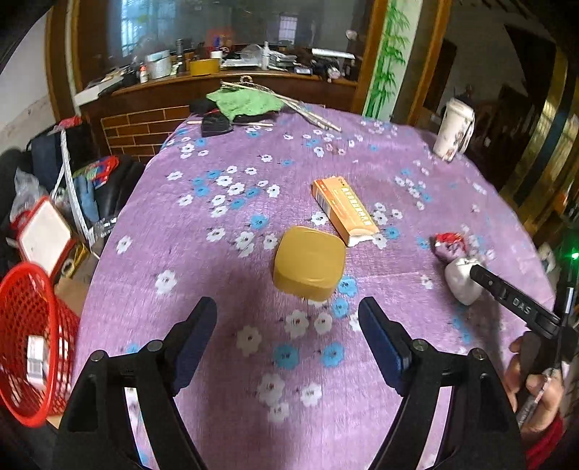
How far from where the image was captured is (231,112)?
410 millimetres

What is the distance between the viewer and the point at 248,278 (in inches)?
8.51

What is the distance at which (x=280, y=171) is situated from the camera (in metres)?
0.34

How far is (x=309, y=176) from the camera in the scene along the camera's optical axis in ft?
1.09

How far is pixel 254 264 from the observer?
0.23 metres

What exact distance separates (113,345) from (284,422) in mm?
171

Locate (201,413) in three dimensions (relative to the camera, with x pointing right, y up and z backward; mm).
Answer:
(-70, -140, -129)

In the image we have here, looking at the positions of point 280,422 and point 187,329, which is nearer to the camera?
point 187,329

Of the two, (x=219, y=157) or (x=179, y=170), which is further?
(x=219, y=157)

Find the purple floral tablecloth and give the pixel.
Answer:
(224, 289)

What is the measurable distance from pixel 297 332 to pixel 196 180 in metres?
0.25

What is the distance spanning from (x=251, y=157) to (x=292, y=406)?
1.154ft

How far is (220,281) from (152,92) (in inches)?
31.60

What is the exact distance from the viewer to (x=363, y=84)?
62.9 centimetres

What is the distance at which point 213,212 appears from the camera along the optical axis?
0.880 feet

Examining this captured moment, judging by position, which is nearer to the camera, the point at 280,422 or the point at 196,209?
the point at 280,422

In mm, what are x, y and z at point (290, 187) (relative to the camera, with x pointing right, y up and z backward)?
(3, 77, -311)

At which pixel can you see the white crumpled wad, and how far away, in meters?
(461,280), 0.203 meters

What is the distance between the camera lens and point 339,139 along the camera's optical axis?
441 mm
